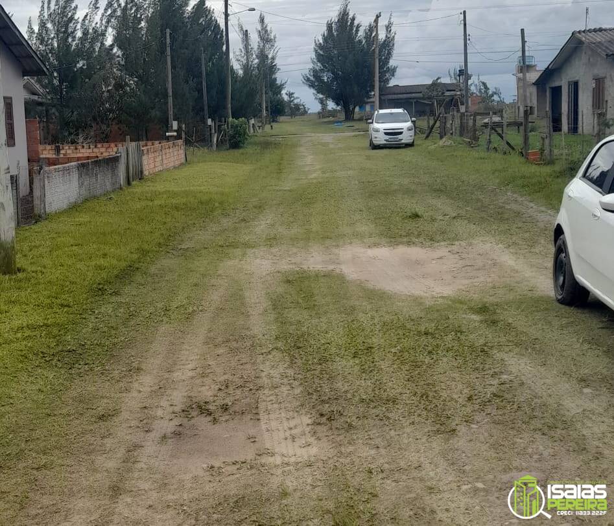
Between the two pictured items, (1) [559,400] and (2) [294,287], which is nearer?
(1) [559,400]

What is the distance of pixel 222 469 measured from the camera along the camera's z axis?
4215 mm

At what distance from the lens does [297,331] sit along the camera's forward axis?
6703 mm

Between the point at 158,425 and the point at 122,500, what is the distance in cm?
94

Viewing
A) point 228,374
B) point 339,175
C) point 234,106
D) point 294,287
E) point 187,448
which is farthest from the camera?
point 234,106

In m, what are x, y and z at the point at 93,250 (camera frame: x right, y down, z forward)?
(-2.86, -0.17, 10.67)

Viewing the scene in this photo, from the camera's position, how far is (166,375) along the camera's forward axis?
5797mm

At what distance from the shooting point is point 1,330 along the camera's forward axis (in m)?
6.93

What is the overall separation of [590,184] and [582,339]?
4.98 ft

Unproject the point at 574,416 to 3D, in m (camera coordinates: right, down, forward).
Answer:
(1.56, 0.90, 4.66)

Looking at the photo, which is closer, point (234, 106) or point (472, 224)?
point (472, 224)

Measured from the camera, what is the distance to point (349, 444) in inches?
175

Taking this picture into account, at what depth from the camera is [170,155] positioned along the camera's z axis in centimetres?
2586

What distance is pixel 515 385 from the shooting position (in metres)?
5.20

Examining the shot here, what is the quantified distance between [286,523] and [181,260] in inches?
269

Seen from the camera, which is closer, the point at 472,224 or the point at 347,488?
the point at 347,488

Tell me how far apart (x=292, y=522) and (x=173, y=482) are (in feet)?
2.49

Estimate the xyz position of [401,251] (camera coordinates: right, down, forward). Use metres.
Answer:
(1.23, -0.16, 10.38)

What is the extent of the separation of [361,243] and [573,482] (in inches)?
287

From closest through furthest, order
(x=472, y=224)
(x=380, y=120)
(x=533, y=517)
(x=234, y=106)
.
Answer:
(x=533, y=517)
(x=472, y=224)
(x=380, y=120)
(x=234, y=106)

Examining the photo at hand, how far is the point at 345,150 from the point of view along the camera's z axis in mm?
31438

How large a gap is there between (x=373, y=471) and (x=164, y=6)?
38.2 m

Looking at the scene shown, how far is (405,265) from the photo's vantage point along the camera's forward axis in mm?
9406
